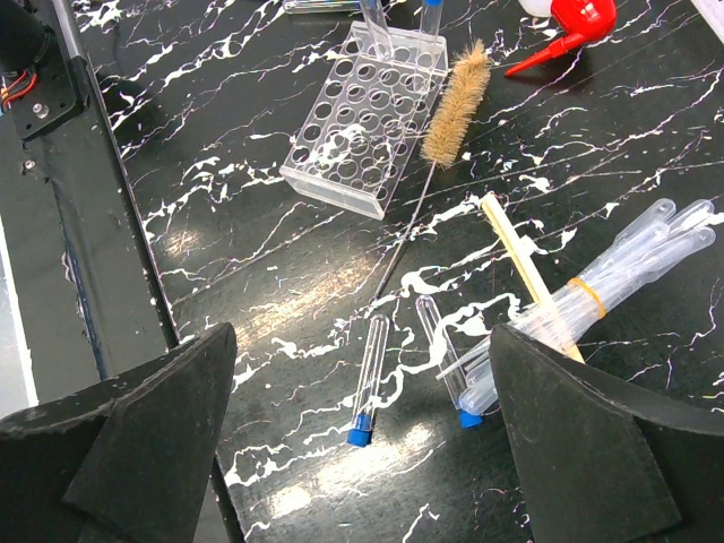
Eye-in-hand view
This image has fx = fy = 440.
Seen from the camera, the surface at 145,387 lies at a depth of 91 millimeters.
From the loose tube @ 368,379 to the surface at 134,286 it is 207 millimeters.
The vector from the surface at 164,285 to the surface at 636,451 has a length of 350 millimeters.
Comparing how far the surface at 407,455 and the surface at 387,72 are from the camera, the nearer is the surface at 407,455.
